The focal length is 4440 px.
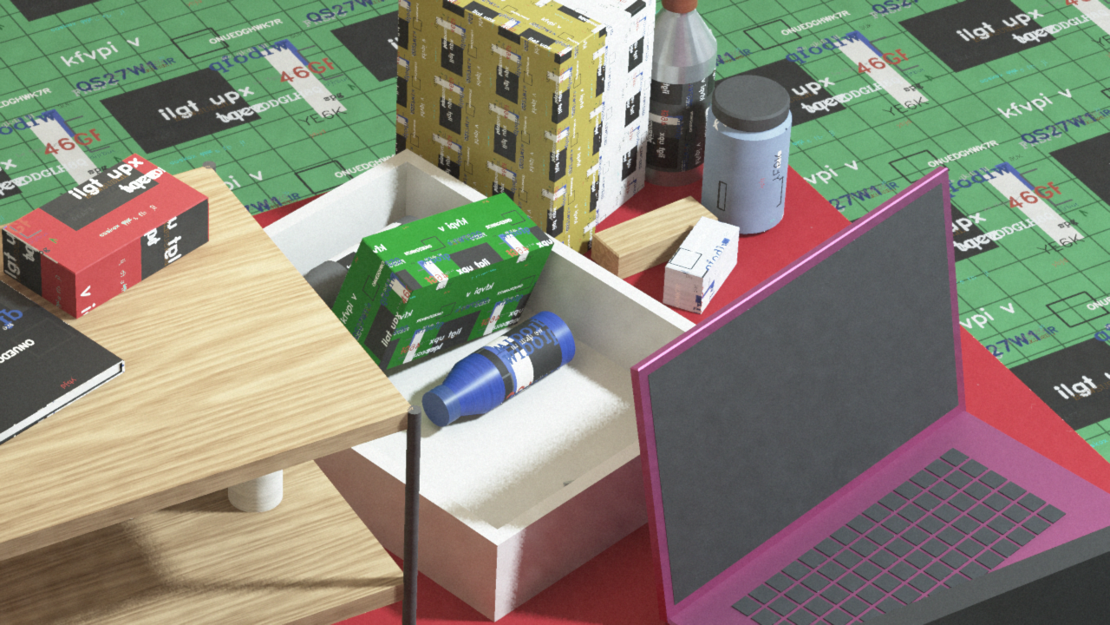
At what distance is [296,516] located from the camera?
3.124 meters

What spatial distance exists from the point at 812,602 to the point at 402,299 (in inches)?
15.77

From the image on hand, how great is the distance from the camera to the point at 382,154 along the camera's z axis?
537.8 centimetres

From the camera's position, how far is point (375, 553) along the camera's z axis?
3097 mm

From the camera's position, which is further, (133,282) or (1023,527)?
(1023,527)

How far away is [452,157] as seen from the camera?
3.638 meters

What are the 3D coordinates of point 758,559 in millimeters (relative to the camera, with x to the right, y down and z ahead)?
(153, 186, 3345)

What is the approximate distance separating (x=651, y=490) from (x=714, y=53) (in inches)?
22.47

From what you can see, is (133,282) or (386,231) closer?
(133,282)

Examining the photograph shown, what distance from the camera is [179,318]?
10.009 ft

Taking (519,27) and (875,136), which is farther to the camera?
(875,136)

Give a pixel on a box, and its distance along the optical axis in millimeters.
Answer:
[441, 280], 3438 millimeters

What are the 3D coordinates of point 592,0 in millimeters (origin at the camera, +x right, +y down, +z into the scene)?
(31, -253, 3608)

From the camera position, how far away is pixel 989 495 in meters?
3.416

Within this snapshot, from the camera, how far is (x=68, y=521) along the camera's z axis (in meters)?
2.878

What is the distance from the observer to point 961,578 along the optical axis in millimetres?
3335

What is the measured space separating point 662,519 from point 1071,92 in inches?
94.36

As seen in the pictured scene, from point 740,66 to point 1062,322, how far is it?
0.619 meters
